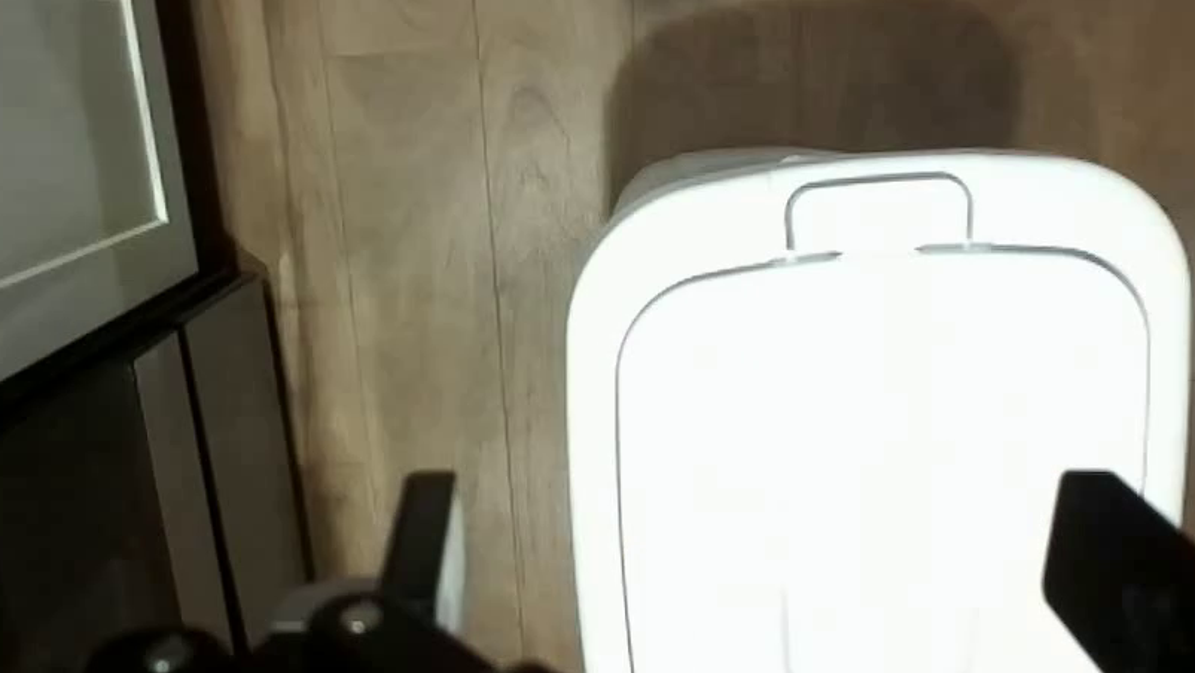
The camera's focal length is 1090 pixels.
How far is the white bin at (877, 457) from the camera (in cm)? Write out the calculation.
Physical span ≈ 31.4 cm
Edges: (567, 447), (1186, 464)
Apparent span = √((1186 − 567)² + (464 − 447)²) = 619 px
Distance = focal length × physical span ÷ apparent span = 1090 × 31.4 ÷ 619 = 55.3 cm
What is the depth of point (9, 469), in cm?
62.2
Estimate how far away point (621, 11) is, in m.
1.048
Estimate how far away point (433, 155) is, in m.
1.094
